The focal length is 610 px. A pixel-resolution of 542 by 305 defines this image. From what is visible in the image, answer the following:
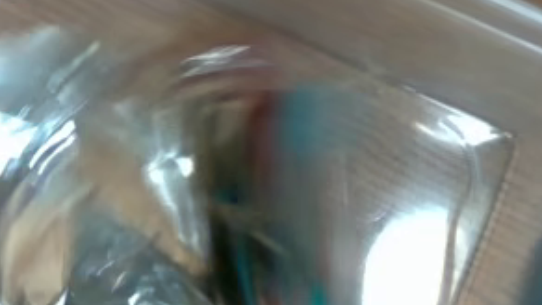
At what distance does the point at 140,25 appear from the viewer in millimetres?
280

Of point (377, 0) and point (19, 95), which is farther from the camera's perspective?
point (19, 95)

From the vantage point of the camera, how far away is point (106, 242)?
10.40 inches

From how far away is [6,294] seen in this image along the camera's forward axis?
264 millimetres

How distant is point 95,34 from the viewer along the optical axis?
28.0cm

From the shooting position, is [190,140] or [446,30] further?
[190,140]

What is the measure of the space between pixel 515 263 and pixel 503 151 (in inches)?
1.94

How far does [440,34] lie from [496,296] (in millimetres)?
127

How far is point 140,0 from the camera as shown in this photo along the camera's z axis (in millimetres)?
281

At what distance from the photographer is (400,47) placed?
23.4 cm

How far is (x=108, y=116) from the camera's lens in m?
0.27

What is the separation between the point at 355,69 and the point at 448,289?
105 mm

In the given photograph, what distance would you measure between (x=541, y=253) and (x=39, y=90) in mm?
235

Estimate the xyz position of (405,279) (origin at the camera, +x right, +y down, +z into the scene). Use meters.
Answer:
(0.059, 0.056, 0.264)

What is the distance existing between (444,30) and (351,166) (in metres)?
0.09

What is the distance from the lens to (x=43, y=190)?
0.27 m

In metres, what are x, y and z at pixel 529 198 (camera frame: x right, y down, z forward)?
(0.116, 0.020, 0.264)

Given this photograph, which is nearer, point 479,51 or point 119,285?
point 479,51

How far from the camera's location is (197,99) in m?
0.27

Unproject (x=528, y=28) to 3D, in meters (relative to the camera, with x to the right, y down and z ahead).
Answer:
(0.075, -0.036, 0.170)

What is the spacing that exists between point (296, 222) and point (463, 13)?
0.12 metres
